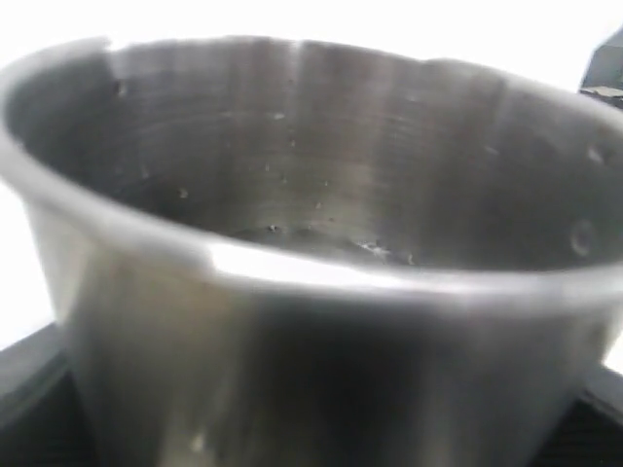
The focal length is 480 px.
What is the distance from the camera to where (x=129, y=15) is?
349 millimetres

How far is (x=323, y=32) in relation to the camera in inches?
18.43

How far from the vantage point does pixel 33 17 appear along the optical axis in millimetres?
310

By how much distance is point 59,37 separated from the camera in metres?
0.32

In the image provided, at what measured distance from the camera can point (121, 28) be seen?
34.7 cm

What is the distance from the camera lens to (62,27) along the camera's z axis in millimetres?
323

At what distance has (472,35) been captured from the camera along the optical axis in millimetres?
580

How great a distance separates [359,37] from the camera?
494mm

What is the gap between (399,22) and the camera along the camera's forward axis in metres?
0.52
